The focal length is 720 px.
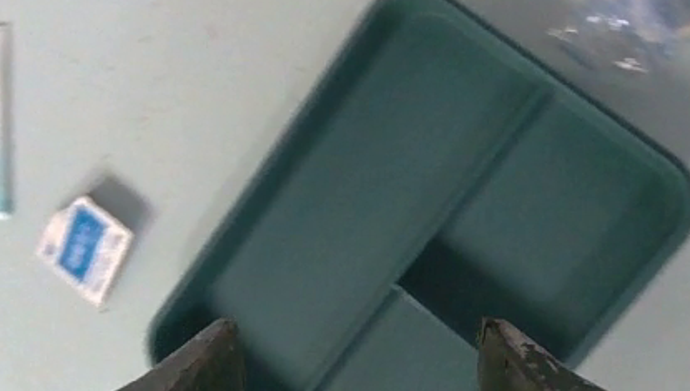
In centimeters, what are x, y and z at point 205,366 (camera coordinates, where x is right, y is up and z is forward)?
(-2.2, -2.7, 11.3)

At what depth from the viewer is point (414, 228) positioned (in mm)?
322

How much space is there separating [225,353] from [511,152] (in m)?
0.213

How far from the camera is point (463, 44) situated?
1.041 feet

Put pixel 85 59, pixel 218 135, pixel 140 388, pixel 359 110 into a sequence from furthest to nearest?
pixel 85 59 > pixel 218 135 > pixel 359 110 > pixel 140 388

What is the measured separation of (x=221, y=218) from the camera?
354mm

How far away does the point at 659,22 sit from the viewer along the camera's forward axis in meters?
0.279

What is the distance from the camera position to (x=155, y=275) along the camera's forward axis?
1.196 feet

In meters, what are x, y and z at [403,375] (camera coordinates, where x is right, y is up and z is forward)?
(0.027, -0.082, 0.321)

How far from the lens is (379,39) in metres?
0.323

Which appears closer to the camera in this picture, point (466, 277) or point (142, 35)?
point (466, 277)

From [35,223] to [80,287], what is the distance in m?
0.044

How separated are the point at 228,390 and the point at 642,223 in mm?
219

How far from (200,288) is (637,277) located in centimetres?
19.7

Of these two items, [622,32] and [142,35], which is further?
[142,35]

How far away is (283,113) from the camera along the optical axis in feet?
1.131

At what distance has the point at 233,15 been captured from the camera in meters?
0.354

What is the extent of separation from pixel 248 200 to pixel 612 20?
17.0cm

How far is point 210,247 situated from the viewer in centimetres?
32.7

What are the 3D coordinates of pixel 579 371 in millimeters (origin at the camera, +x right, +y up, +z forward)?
(101, -76, 300)

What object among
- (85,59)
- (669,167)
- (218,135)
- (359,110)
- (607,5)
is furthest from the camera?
(85,59)

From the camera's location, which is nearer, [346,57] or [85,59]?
[346,57]

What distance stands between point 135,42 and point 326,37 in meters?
0.102
